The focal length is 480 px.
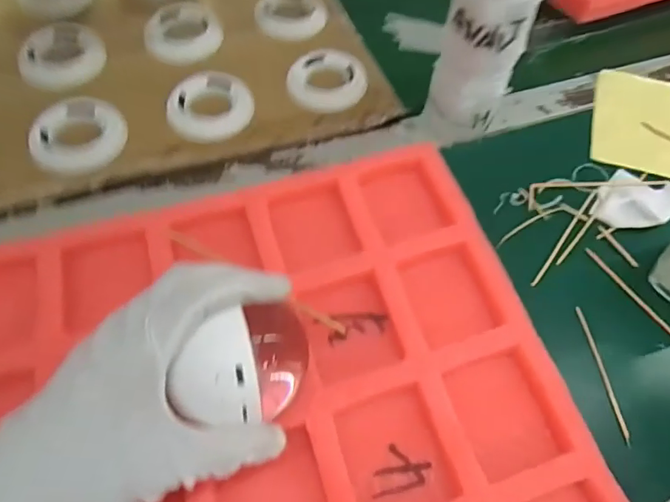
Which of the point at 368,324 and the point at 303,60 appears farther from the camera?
the point at 303,60

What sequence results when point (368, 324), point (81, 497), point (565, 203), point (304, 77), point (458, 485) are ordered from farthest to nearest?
point (304, 77)
point (565, 203)
point (368, 324)
point (458, 485)
point (81, 497)

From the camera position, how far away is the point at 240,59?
18.96 inches

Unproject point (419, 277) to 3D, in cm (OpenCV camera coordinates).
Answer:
(5.6, 1.8, 31.4)

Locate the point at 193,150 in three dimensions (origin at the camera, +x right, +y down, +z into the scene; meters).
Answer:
(-0.117, -0.084, 0.405)

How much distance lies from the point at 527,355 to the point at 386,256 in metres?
0.109

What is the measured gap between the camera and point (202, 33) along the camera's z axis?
1.562ft

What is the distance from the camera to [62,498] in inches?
8.25

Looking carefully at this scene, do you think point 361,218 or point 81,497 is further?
point 361,218

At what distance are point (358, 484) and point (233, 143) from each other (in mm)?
283

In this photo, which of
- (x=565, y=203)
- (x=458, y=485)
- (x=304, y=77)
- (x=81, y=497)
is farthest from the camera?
(x=304, y=77)

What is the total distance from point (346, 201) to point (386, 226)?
3.7 cm

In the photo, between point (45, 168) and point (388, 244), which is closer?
point (388, 244)

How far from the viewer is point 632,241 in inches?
14.30

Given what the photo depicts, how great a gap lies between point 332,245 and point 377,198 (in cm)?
4.9

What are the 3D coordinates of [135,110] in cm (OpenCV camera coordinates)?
(-16.9, -12.1, 42.0)

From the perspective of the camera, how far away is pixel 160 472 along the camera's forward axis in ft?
0.723

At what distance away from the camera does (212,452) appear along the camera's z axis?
0.228 m

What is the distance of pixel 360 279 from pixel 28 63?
35.7 cm

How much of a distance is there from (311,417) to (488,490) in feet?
0.339

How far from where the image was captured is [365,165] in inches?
14.17

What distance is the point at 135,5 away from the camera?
497mm

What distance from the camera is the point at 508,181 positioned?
0.394 metres
